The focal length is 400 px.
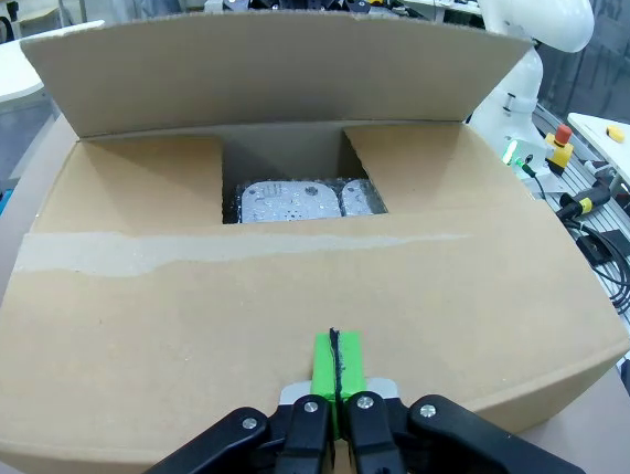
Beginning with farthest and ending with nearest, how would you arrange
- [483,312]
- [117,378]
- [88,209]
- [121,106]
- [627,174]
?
[627,174] → [121,106] → [88,209] → [483,312] → [117,378]

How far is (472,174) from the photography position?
28.5 centimetres

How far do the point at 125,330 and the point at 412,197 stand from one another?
0.622 ft

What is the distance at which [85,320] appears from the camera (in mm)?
163

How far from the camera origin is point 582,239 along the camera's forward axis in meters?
0.617

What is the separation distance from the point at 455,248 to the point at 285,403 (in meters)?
0.146

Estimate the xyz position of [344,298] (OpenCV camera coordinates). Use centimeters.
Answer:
(1.4, 2.9, 18.7)

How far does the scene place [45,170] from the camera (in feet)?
1.363

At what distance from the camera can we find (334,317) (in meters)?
0.179

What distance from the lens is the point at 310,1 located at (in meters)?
0.291

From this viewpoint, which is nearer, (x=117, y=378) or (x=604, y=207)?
(x=117, y=378)

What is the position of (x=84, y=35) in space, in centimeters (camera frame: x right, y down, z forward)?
(-13.3, -11.8, 18.4)

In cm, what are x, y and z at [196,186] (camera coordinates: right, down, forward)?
(-7.6, -3.3, 24.8)

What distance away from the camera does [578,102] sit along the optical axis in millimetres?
2755

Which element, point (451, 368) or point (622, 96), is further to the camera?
point (622, 96)

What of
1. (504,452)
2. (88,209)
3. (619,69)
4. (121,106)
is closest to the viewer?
(504,452)

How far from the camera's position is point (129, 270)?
0.187 meters

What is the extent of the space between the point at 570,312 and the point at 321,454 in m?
0.180

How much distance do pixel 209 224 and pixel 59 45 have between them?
0.482ft

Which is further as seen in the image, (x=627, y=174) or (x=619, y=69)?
(x=619, y=69)

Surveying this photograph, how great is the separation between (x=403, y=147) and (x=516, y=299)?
0.158 metres

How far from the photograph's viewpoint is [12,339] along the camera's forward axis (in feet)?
0.486
